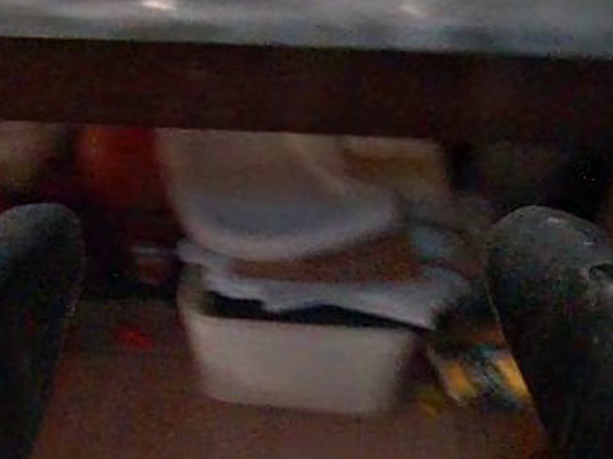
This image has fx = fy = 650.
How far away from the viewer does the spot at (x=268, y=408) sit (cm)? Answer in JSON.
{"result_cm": 98.5}
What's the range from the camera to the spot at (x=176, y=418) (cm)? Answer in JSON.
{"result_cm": 94.8}
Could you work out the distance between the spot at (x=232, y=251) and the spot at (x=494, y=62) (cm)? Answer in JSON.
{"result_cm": 52.1}
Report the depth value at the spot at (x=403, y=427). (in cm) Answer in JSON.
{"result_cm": 98.9}
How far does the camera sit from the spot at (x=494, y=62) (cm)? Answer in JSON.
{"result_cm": 38.1}
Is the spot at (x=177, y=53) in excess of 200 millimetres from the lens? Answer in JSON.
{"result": true}
